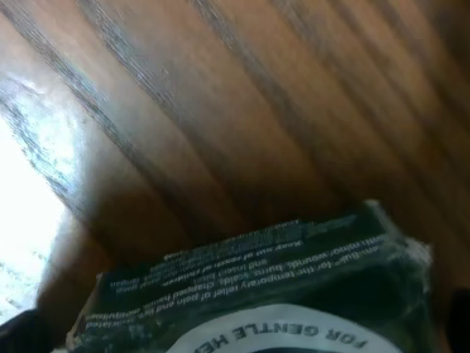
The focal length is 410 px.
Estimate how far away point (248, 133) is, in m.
0.083
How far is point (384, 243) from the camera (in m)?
0.069
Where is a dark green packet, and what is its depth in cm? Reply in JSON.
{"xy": [272, 323], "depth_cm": 6.9}
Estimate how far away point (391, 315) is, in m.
0.069
